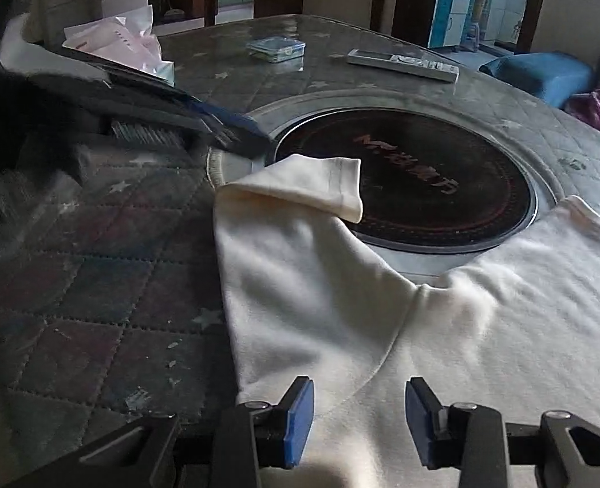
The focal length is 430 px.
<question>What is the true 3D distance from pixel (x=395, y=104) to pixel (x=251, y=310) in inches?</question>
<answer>13.4</answer>
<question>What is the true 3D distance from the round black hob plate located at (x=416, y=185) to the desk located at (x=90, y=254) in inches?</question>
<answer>10.0</answer>
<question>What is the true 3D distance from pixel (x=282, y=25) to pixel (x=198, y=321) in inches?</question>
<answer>27.8</answer>
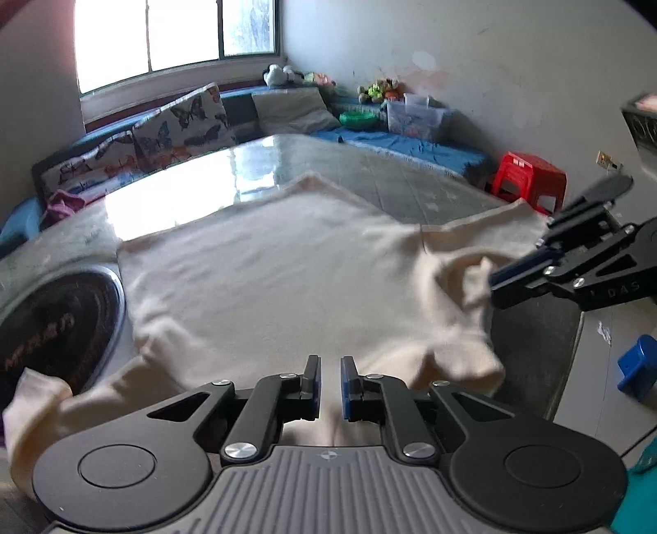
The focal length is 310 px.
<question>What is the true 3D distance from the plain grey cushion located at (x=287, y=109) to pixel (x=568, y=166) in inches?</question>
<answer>77.5</answer>
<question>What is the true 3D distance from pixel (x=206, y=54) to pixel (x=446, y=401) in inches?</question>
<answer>123.9</answer>
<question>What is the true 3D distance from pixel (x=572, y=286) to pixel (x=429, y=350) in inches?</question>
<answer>3.8</answer>
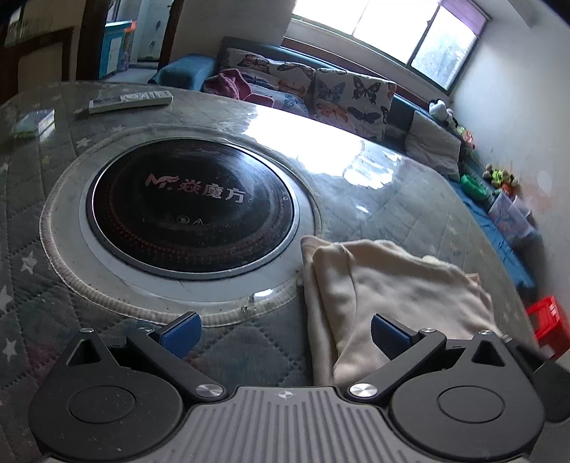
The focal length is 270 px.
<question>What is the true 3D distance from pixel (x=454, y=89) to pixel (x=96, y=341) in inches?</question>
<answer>140.1</answer>
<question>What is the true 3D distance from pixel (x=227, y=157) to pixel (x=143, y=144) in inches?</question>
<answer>4.7</answer>
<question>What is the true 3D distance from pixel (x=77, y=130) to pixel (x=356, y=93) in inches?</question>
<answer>69.8</answer>
